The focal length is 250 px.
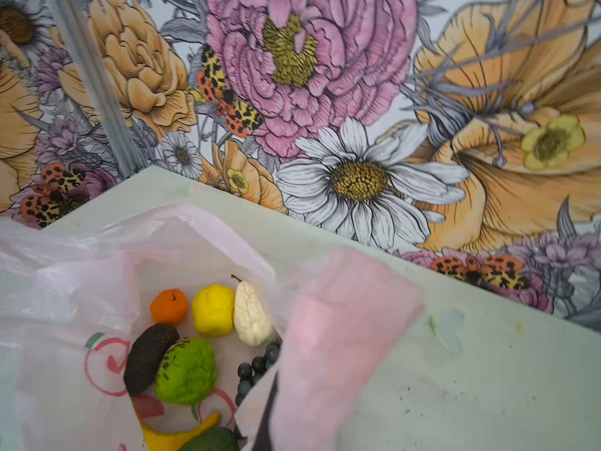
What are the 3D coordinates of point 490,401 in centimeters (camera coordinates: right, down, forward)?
(25.7, 22.3, 34.5)

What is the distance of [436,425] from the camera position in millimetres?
320

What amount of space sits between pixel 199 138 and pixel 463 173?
1.717 feet

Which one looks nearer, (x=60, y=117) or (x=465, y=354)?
(x=465, y=354)

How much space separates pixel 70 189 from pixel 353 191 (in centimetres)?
67.0

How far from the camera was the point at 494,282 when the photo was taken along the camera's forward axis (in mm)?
494

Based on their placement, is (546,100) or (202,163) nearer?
(546,100)

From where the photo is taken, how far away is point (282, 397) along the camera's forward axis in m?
0.075

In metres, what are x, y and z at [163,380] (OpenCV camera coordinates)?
(-0.161, 0.169, 0.282)

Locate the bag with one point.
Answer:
(64, 296)

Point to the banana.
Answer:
(178, 438)

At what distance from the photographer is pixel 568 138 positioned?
0.343 metres

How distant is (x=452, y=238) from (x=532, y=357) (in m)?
0.199

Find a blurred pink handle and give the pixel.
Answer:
(345, 332)

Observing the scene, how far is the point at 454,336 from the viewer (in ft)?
1.342

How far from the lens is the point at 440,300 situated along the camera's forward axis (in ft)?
1.501

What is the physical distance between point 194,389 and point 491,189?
495mm

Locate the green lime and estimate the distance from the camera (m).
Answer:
(187, 370), 0.292 m

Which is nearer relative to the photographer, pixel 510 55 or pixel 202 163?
pixel 510 55

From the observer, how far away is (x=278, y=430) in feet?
0.208

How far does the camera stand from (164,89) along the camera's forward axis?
532 millimetres
